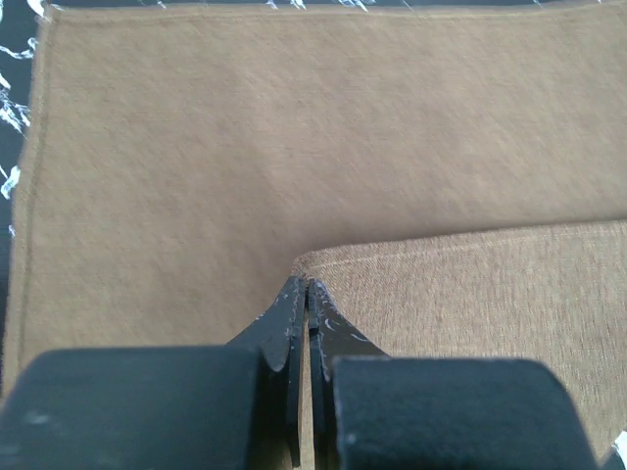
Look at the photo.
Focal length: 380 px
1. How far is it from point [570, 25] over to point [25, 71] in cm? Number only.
34.5
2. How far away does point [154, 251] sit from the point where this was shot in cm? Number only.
22.3
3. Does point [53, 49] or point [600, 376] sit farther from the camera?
point [53, 49]
